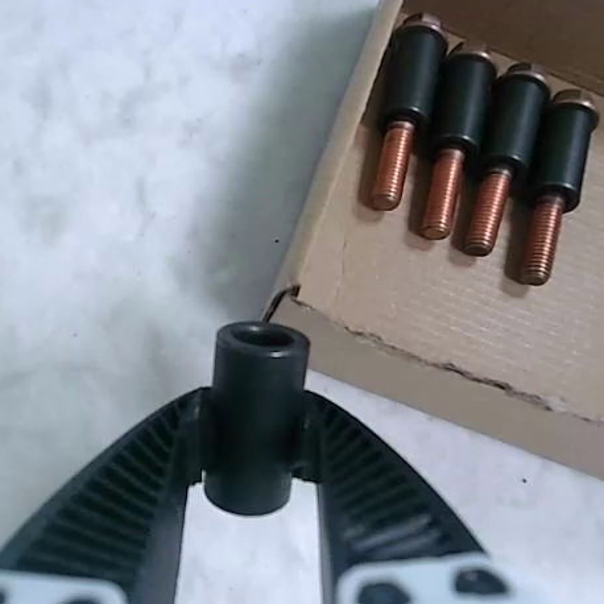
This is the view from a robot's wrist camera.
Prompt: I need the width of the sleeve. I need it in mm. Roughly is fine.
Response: 20 millimetres

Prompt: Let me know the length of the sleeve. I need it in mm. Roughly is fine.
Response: 42 millimetres

